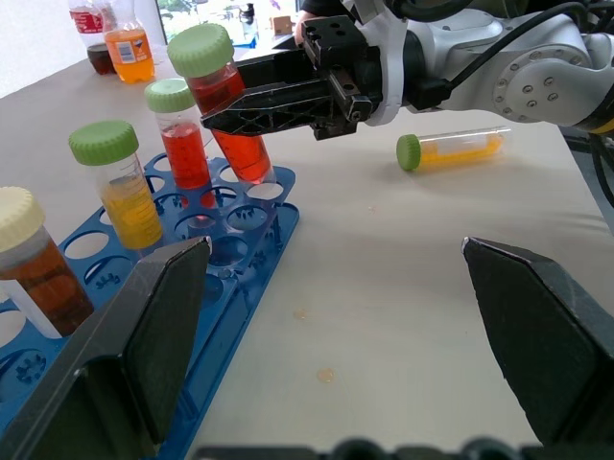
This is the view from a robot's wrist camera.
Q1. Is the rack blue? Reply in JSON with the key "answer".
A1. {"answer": "yes"}

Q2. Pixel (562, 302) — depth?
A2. 6.6cm

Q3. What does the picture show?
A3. A robot gripper holds a tube of red liquid at a blue rack of capped tubes, while another tube lies on the table.

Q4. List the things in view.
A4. Capped tubes, blue rack, robot arm, gripper fingers, drink bottles, table

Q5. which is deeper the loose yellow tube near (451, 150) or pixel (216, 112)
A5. the loose yellow tube near (451, 150)

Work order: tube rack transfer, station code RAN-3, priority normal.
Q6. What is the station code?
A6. RAN-3

